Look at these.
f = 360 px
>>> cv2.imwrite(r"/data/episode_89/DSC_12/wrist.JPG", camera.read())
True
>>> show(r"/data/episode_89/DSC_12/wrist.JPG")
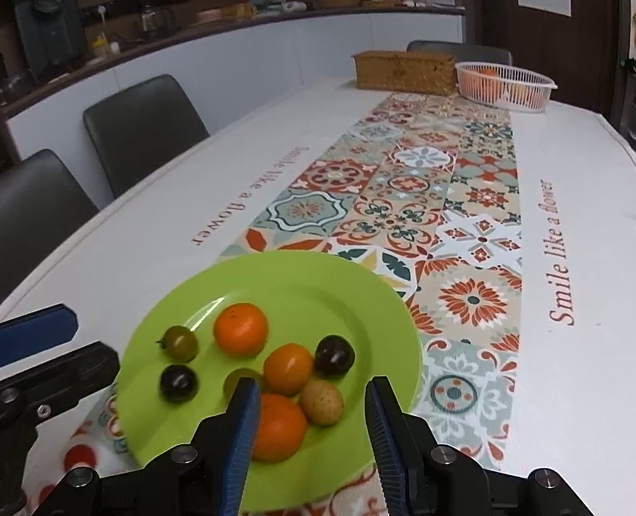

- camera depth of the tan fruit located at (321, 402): 19.4cm
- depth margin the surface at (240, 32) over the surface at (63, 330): 120.4cm
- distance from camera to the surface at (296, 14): 162.7cm
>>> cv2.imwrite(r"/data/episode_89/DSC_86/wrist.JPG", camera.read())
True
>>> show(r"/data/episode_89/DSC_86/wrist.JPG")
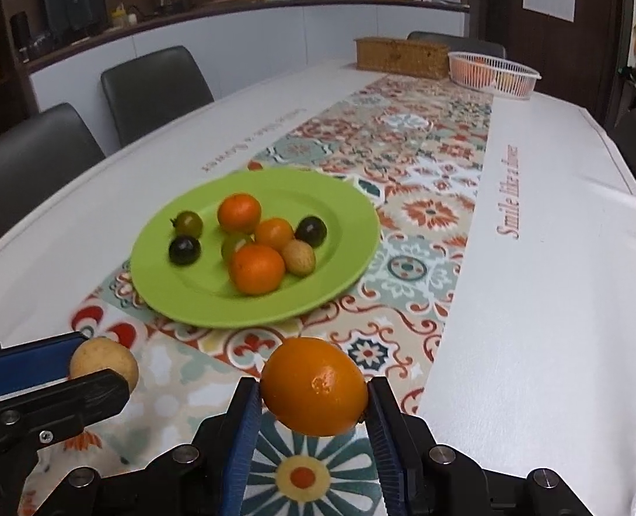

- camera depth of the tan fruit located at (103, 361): 11.2cm
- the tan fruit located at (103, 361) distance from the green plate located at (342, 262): 18.9cm
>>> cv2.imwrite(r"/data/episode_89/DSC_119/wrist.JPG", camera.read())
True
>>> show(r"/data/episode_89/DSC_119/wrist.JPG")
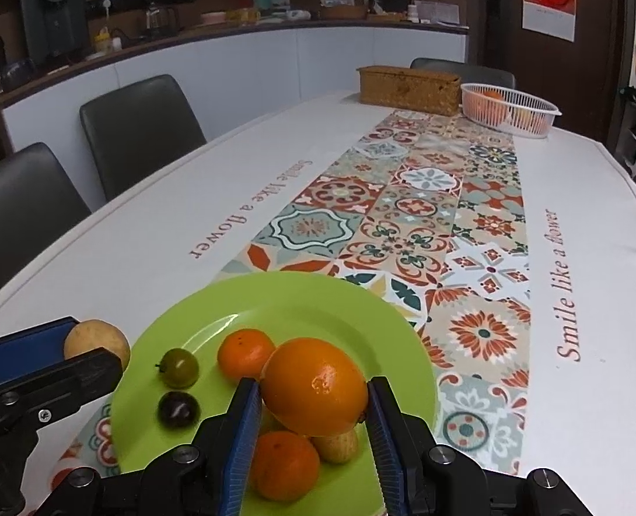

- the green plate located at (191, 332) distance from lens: 26.3cm
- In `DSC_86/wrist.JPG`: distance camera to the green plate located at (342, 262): 27.0cm
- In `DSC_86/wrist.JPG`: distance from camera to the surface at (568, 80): 162.0cm
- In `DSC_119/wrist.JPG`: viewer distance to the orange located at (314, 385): 10.2cm
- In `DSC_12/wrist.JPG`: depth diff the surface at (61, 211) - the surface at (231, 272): 39.1cm
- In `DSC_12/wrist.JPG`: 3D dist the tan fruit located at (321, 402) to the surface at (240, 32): 160.8cm
